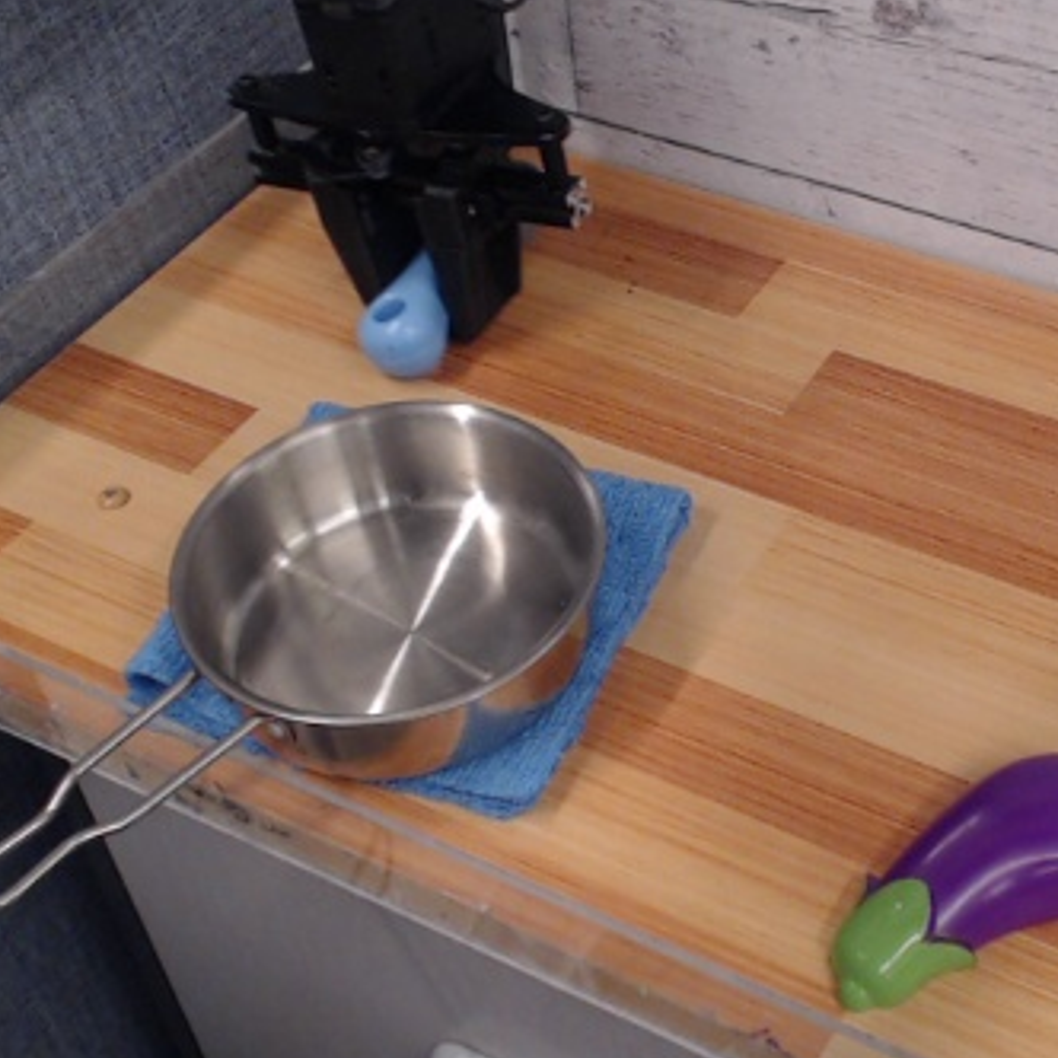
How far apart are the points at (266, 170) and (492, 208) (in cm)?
7.2
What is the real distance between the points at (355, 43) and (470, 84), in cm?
3.7
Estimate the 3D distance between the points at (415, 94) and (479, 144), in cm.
2.0
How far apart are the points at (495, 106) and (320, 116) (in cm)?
4.7
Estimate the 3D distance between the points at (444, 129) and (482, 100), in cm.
1.5
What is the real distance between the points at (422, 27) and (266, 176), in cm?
7.8
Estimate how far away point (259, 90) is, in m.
0.520
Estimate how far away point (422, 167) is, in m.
0.516
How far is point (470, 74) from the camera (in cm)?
51.0
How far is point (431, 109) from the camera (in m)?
0.497
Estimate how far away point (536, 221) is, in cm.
50.6
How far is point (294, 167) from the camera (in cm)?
52.9
